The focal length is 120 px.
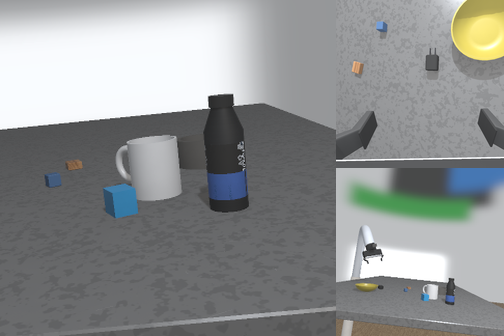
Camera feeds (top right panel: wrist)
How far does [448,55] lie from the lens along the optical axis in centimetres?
28.2

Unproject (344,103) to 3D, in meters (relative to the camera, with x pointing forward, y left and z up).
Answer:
(0.407, 0.251, -0.066)

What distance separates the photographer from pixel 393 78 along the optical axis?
337mm

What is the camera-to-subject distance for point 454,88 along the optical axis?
279 millimetres

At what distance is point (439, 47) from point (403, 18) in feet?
0.424

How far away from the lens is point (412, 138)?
0.324 m

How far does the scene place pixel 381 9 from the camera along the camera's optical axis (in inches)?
13.54

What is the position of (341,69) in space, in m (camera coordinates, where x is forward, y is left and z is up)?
(0.406, 0.259, 0.048)

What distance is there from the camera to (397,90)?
33.4 centimetres

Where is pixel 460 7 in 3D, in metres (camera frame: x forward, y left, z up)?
(0.236, -0.083, 0.155)

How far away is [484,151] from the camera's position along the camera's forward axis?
0.854ft

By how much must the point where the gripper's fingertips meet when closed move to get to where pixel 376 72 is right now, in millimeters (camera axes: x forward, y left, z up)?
(245, 135, 66)

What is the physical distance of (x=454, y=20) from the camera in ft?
0.797

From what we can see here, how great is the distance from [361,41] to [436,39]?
0.773ft

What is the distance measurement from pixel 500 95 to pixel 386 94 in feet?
0.953

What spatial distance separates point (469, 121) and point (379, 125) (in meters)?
0.255

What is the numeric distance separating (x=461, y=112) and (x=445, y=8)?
0.253 m

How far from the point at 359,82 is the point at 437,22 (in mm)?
291

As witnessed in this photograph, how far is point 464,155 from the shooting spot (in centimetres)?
27.6
